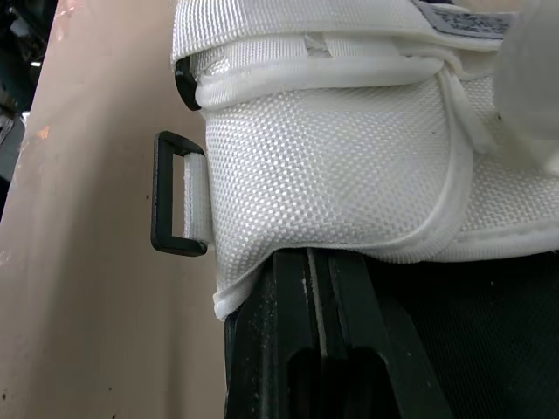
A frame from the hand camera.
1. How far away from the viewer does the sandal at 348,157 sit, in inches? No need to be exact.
3 inches.
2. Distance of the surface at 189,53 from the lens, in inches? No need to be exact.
3 inches.
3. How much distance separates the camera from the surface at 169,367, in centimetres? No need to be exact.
15 centimetres.
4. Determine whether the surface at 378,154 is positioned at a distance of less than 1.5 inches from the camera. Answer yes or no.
No.
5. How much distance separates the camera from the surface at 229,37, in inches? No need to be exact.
3 inches.
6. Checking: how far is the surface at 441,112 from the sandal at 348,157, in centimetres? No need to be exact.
3 centimetres.
